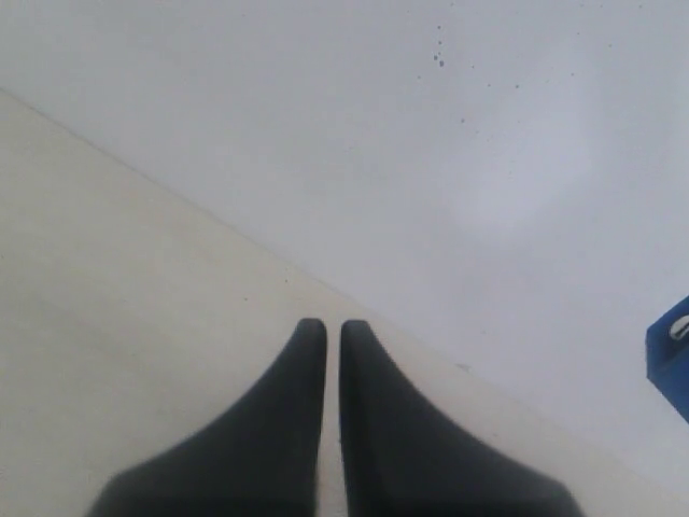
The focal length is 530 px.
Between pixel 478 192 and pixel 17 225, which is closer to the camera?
pixel 17 225

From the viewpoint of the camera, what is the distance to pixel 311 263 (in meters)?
0.708

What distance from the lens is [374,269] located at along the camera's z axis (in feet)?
2.312

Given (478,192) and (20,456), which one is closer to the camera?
(20,456)

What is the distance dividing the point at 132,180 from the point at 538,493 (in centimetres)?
68.0

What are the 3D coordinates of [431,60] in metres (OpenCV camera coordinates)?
(0.098, -0.191, 0.587)

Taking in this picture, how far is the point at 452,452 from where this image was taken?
0.202 ft

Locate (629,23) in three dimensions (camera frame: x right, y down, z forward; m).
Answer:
(0.299, -0.220, 0.558)

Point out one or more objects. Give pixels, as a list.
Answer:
- blue binder (672, 355)

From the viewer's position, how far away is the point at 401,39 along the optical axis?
58.0 centimetres

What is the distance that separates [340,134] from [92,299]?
0.327 meters

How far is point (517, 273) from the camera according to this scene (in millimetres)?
693

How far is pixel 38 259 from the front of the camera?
0.448m

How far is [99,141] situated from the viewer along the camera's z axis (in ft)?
2.164

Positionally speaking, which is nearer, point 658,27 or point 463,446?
point 463,446

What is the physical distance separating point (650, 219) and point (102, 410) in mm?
620

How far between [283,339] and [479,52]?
0.375 metres

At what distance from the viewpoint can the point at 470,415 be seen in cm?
66.8
